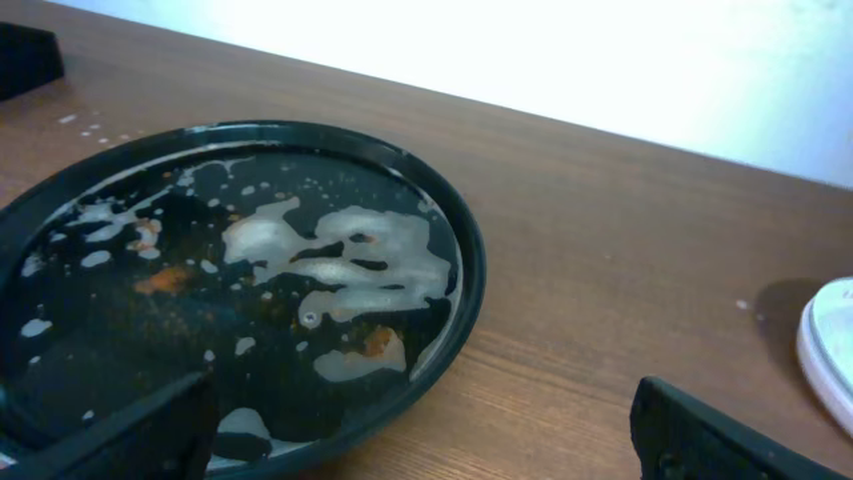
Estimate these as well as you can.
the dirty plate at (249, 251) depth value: 0.342 meters.
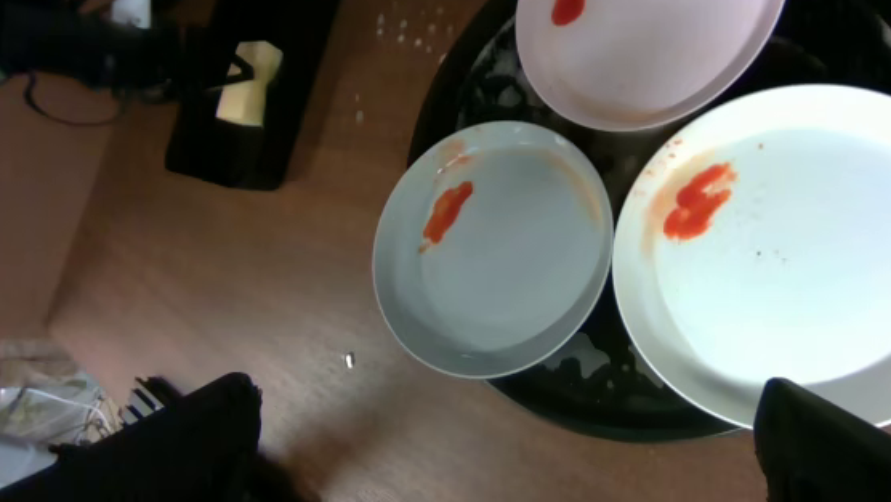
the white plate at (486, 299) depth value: 0.383 meters.
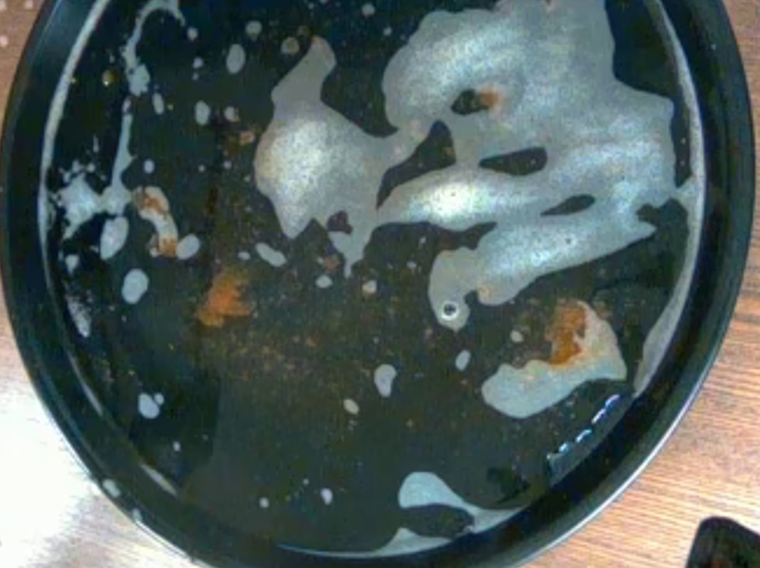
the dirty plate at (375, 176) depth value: 0.344 meters.
